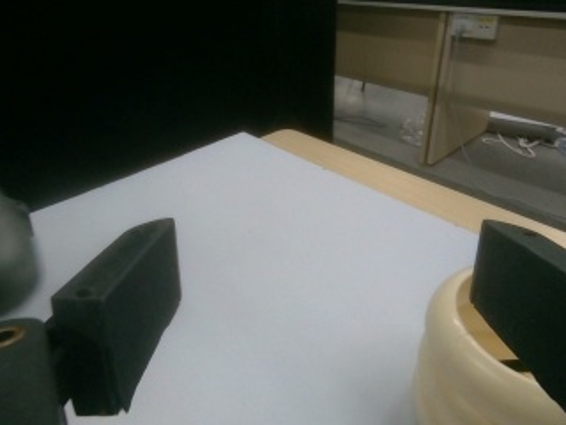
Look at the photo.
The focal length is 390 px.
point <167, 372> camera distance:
29.8cm.
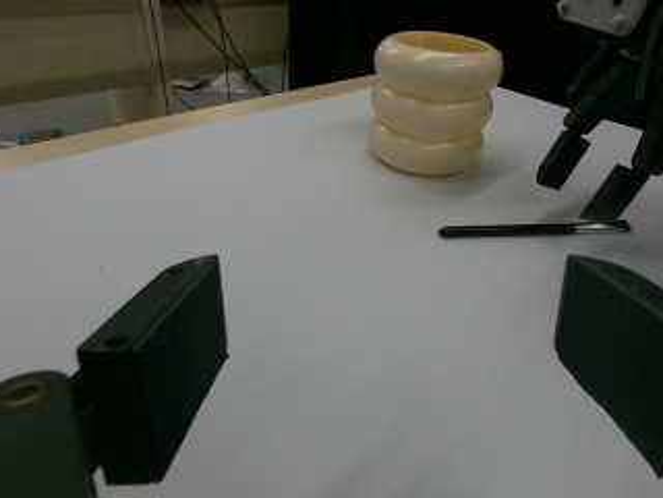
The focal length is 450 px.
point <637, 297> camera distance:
7.7cm.
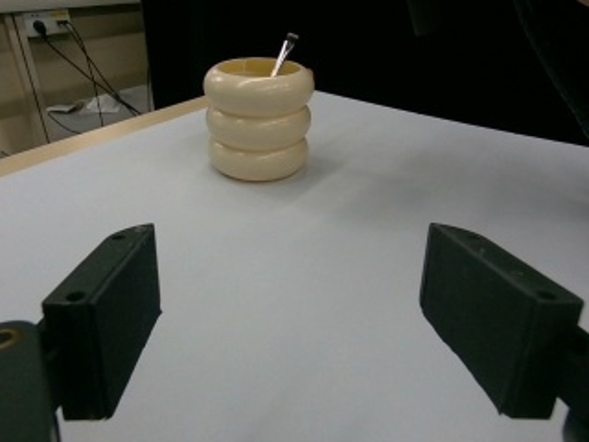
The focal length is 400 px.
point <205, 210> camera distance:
34.7cm.
